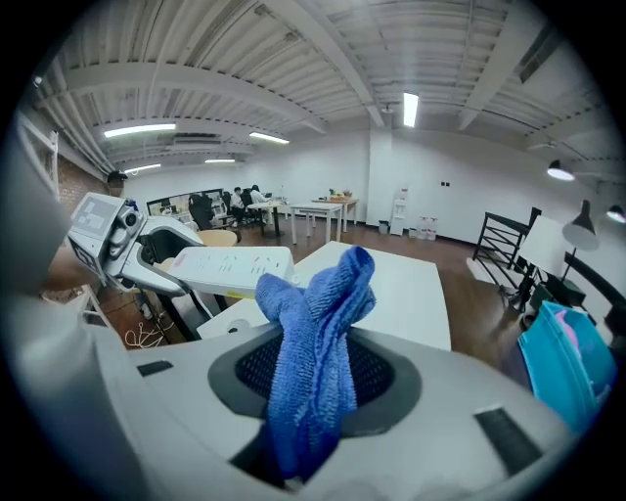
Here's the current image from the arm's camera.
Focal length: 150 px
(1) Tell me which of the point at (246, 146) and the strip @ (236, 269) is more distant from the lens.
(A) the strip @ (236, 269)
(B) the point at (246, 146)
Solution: (B) the point at (246, 146)
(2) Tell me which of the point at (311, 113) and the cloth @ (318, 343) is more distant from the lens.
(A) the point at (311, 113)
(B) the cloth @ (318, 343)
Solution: (A) the point at (311, 113)
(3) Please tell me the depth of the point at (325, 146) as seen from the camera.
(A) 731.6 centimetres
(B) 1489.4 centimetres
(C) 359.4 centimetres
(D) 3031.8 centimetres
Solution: (C) 359.4 centimetres
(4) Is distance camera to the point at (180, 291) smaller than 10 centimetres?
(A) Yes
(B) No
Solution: (B) No
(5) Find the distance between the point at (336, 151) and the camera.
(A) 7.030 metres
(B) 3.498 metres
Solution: (B) 3.498 metres
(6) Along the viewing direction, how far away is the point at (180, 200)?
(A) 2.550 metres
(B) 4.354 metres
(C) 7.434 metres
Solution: (B) 4.354 metres
